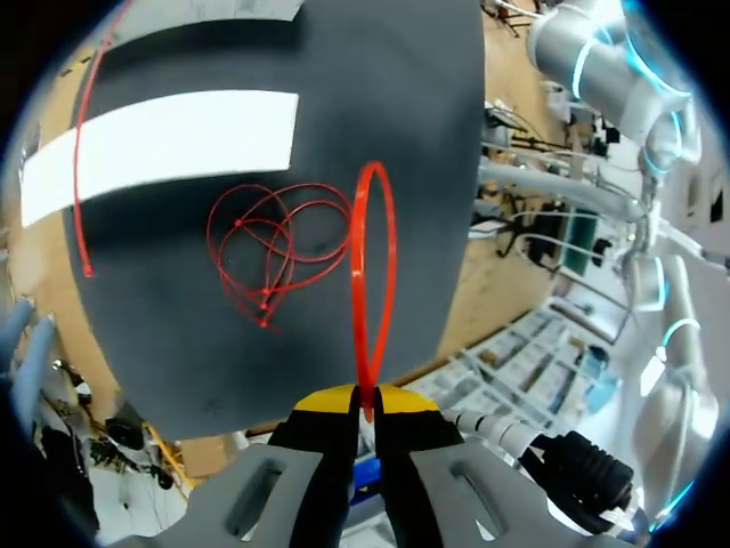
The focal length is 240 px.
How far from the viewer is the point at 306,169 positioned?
0.26 metres

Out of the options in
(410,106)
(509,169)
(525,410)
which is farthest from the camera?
(525,410)

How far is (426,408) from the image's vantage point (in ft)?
0.26

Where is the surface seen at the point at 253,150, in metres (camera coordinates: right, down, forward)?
(-0.079, -0.090, 0.133)

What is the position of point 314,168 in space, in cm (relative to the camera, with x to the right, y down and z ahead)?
(-6.8, -13.8, 26.5)

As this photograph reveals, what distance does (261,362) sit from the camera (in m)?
0.33

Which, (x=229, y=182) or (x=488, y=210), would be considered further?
(x=488, y=210)

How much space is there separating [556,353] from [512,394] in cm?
120.5

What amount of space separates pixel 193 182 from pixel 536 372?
3.01 meters

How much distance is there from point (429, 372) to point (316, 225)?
2259mm

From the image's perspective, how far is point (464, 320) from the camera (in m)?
2.26

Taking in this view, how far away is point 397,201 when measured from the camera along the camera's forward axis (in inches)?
13.73

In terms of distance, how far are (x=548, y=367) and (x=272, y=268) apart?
308.6 cm

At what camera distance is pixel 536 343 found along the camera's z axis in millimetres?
2649

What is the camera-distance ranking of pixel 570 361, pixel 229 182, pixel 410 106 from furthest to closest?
pixel 570 361 > pixel 410 106 > pixel 229 182

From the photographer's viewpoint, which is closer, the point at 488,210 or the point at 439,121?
the point at 439,121

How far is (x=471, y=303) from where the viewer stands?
219.3 centimetres

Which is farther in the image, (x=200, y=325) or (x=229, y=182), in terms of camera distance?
(x=200, y=325)

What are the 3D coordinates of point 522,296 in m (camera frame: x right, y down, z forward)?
(2.269, 0.206, 3.083)

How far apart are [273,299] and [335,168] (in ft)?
0.62

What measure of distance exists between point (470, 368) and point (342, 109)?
8.470 ft

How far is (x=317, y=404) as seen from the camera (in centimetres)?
8.1

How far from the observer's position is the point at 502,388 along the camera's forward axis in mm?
2012
